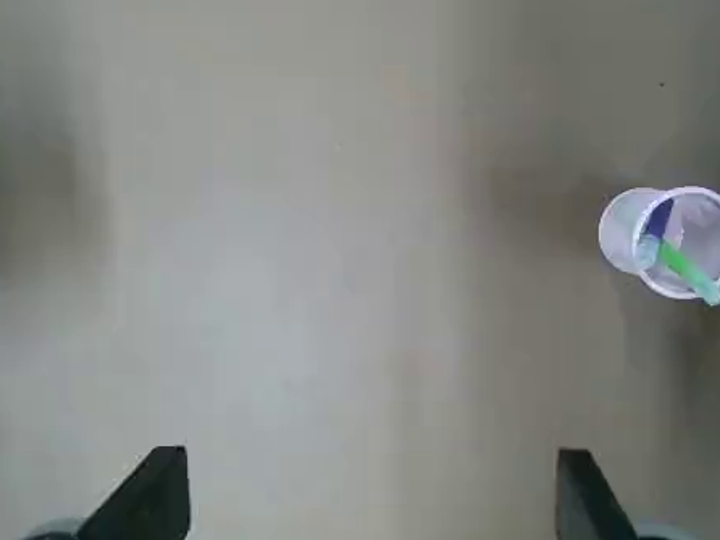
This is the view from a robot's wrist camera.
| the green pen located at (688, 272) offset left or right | 0.223 metres to the right. |
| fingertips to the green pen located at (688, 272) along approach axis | 0.345 metres. |
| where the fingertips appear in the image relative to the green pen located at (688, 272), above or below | Below. |
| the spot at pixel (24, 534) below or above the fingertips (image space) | Below. |
